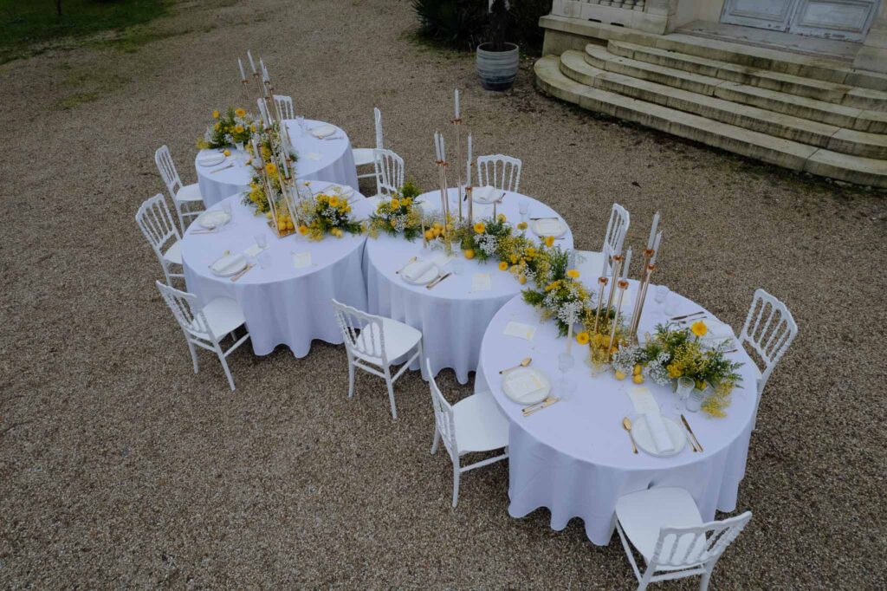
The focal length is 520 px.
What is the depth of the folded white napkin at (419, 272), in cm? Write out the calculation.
Opposite edges: (405, 279), (428, 260)
Actual size ≈ 25.5 cm
Size in the image = √((428 − 405)² + (279 − 260)²) = 30 px
Distance from the camera = focal length × actual size ÷ size in the image = 520 × 25.5 ÷ 30 = 442.0 cm
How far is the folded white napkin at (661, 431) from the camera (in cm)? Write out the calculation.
Opposite edges: (650, 411), (667, 453)
Actual size ≈ 25.5 cm
Size in the image = √((667 − 650)² + (453 − 411)²) = 45 px
Distance from the camera = focal length × actual size ÷ size in the image = 520 × 25.5 ÷ 45 = 294.7 cm
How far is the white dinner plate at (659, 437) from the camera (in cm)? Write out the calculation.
Opposite edges: (630, 435), (686, 435)
Actual size ≈ 32.0 cm
Size in the image = 686 − 630 = 56 px
Distance from the camera = focal length × actual size ÷ size in the image = 520 × 32.0 ÷ 56 = 297.1 cm
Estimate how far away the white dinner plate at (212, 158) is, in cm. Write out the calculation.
Opposite edges: (195, 159), (225, 158)
Actual size ≈ 36.0 cm
Size in the image = √((225 − 195)² + (159 − 158)²) = 30 px
Distance from the camera = focal length × actual size ÷ size in the image = 520 × 36.0 ÷ 30 = 624.0 cm
